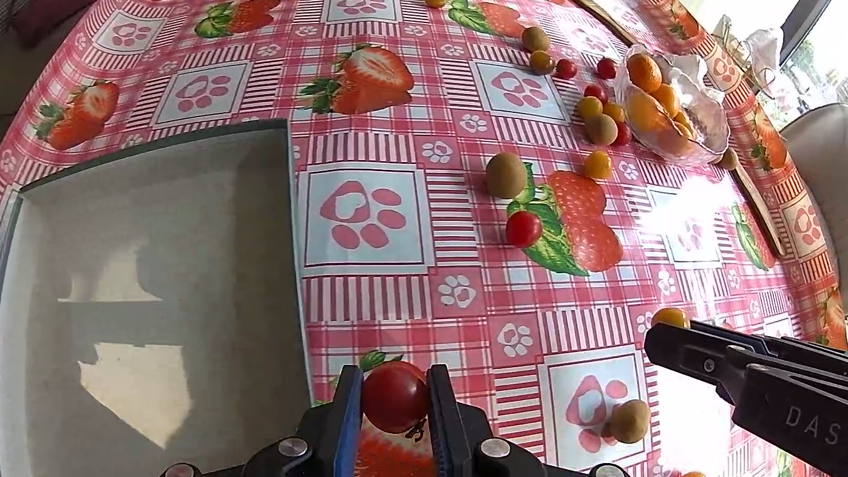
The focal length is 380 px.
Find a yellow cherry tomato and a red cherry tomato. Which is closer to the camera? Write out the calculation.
Yellow cherry tomato: pixel (672, 315), depth: about 13.7 cm
Red cherry tomato: pixel (396, 400), depth: about 11.1 cm
Compare the depths: 11.1 < 13.7
Closer: red cherry tomato
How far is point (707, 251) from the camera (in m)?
0.23
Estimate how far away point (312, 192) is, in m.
0.21
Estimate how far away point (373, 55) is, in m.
0.26
